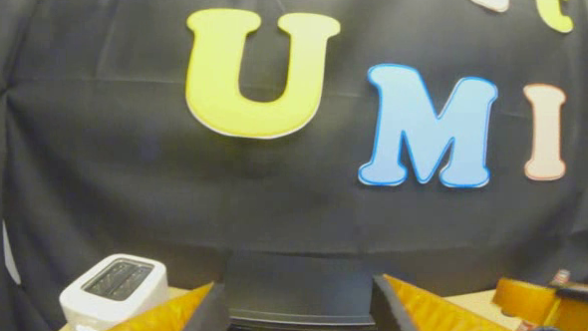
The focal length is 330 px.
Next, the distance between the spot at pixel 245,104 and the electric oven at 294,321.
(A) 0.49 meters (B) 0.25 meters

(A) 0.49 meters

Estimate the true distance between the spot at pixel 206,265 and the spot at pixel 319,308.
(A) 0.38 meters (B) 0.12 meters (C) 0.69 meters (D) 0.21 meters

(A) 0.38 meters

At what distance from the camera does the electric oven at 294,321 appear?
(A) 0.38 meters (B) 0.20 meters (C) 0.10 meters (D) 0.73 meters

(A) 0.38 meters

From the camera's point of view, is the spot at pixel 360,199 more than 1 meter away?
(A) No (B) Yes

(A) No

